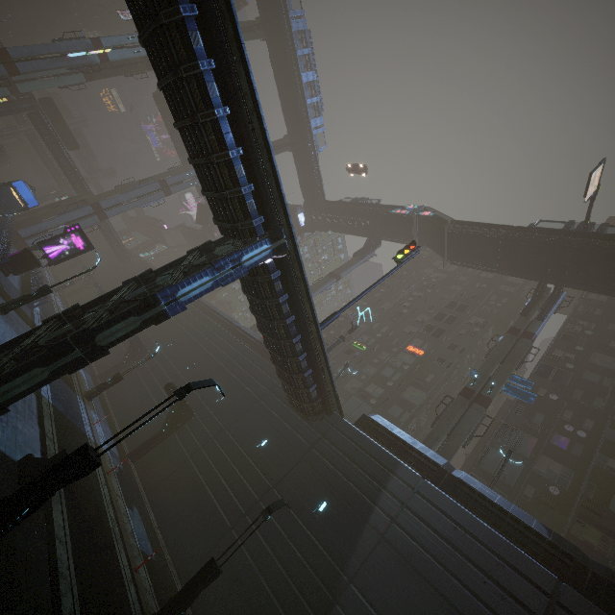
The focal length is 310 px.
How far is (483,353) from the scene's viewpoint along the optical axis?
40156 mm

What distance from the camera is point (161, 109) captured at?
5212cm

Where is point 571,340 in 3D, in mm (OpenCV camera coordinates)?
(28469, 3578, 33188)

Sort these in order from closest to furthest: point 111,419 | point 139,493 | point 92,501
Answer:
point 92,501, point 139,493, point 111,419

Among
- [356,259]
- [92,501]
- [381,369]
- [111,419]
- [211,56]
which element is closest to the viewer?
[211,56]

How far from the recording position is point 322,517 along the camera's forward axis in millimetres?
16156

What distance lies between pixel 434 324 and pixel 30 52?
177 feet

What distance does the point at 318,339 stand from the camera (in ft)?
57.1

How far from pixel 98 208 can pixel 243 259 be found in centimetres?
3689

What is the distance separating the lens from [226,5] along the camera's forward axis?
9656 millimetres

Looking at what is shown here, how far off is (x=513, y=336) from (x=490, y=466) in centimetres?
1151

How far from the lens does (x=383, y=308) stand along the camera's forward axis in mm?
47938

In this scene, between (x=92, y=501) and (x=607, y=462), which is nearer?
(x=92, y=501)

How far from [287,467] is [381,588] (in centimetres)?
740

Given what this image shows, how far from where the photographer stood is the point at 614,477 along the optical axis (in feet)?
77.8

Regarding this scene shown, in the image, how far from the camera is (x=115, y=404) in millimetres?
27172

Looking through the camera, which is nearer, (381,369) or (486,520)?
(486,520)

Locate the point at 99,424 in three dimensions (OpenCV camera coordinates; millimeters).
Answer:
(-13637, 7653, 20156)

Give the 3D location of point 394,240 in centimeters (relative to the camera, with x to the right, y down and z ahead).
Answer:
(1336, -1026, 4725)

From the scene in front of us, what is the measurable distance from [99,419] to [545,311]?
3835cm

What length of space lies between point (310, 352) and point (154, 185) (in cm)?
3812

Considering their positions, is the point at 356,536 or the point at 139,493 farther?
the point at 139,493

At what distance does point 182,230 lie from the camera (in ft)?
243
